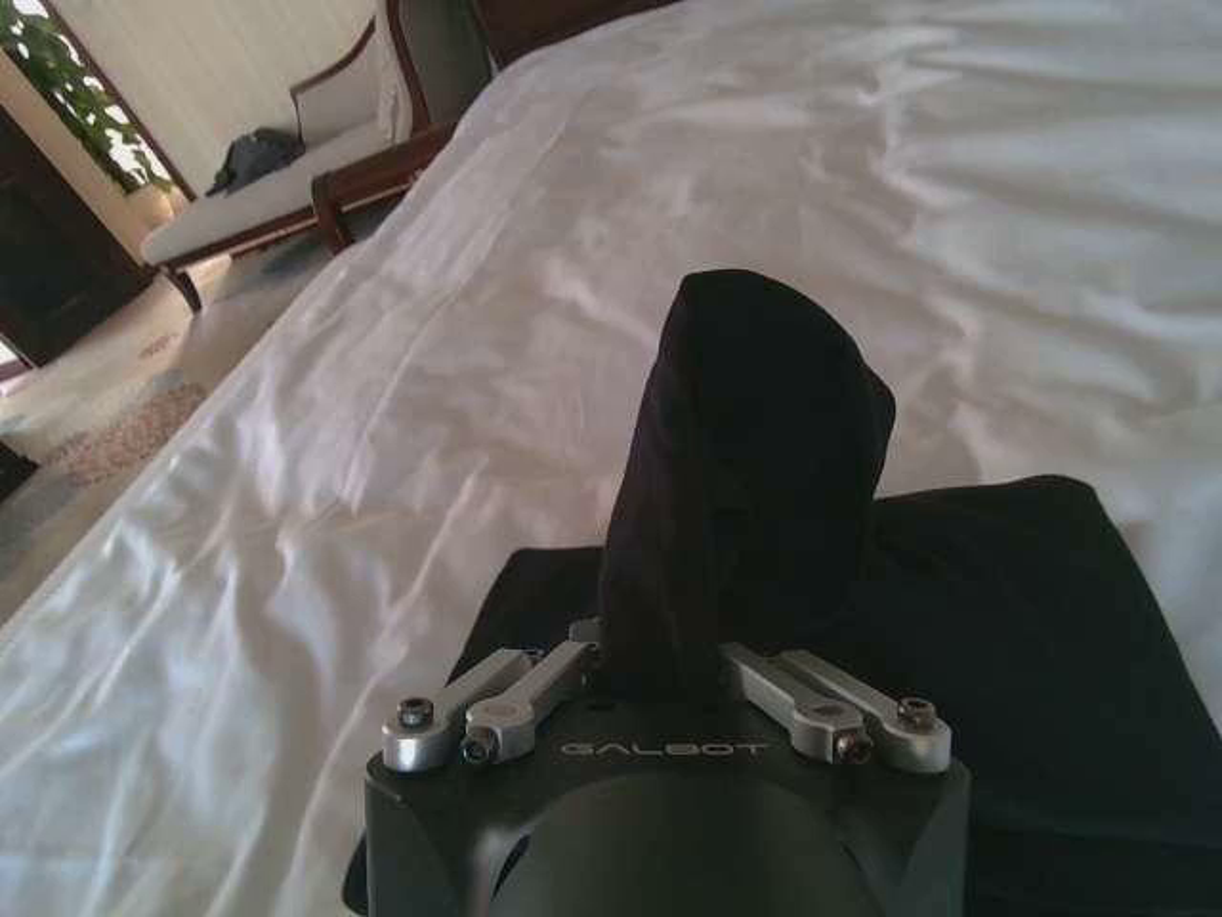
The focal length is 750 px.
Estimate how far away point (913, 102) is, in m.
0.61
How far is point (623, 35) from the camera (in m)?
1.30
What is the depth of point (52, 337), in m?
4.11
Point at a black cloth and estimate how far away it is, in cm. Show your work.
Pixel: (260, 151)
Opposite edges: (215, 174), (295, 136)
Span in the image = sqrt((295 - 215)^2 + (174 - 136)^2) = 89 px
Real span ≈ 42.5 cm
Distance from the camera = focal length * real span / span in the image = 750 * 42.5 / 89 = 358.1 cm
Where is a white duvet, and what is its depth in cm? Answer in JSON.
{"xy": [982, 180], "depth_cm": 48.9}
